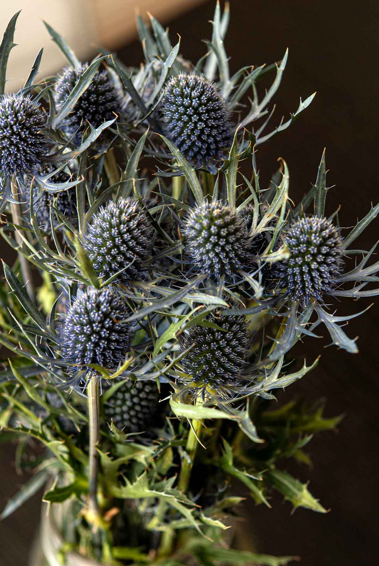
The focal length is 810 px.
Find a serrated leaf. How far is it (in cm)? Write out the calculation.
Pixel: (216, 414)
Endpoints: (170, 403), (263, 440)
Size in pixels = sqrt((263 - 170)**2 + (440 - 403)**2) = 100 px
Real size ~ 2.5 cm
Depth = focal length * real size / size in pixels = 810 * 2.5 / 100 = 20.2 cm
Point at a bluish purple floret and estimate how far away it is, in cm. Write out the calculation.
Pixel: (196, 119)
Endpoints: (179, 74), (212, 159)
Size in pixels = sqrt((212 - 179)**2 + (159 - 74)**2) = 91 px
Real size ~ 2.6 cm
Depth = focal length * real size / size in pixels = 810 * 2.6 / 91 = 23.1 cm
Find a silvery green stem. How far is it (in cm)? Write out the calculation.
Pixel: (93, 444)
Endpoints: (93, 516), (94, 376)
Size in pixels = sqrt((94 - 93)**2 + (516 - 376)**2) = 140 px
Real size ~ 4.1 cm
Depth = focal length * real size / size in pixels = 810 * 4.1 / 140 = 23.7 cm
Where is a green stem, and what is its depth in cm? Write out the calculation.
Pixel: (183, 481)
Endpoints: (162, 556), (199, 399)
Size in pixels = sqrt((199 - 162)**2 + (556 - 399)**2) = 161 px
Real size ~ 4.9 cm
Depth = focal length * real size / size in pixels = 810 * 4.9 / 161 = 24.7 cm
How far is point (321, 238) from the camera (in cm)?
21.3
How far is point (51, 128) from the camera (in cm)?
22.8
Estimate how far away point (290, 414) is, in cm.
28.4
